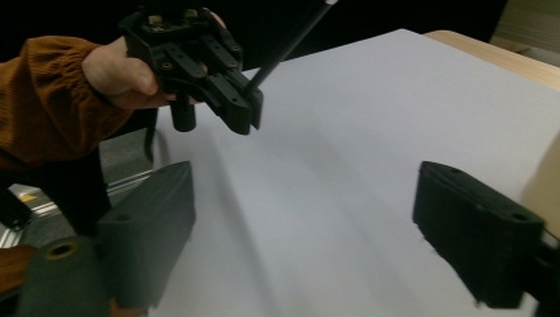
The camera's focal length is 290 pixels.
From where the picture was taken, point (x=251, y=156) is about 340 millimeters away.
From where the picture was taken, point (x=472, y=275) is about 75 millimeters away.
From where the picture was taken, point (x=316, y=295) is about 212 millimeters away.
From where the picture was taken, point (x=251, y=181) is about 309 millimeters away.
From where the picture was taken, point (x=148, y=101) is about 272 millimeters away.
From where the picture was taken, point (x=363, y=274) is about 218 millimeters away.
